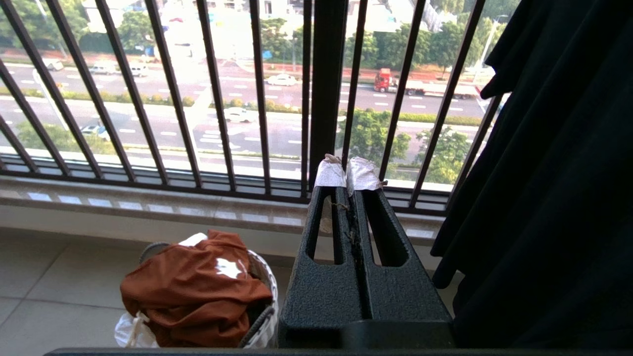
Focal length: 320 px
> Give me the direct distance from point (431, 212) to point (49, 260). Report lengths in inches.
Approx. 58.9 inches
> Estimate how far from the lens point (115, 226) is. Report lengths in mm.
Approx. 1230 millimeters
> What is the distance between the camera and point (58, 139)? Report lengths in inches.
Approx. 44.3 inches
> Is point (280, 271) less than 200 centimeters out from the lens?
Yes
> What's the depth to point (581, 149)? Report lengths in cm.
Approx. 35.3 centimeters
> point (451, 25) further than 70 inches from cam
No
